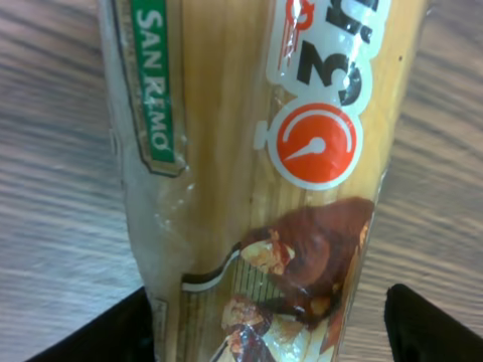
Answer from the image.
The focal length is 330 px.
offset from gripper axis to the packet at (256, 84) = Left 0.2 in, then up 2.4 in.
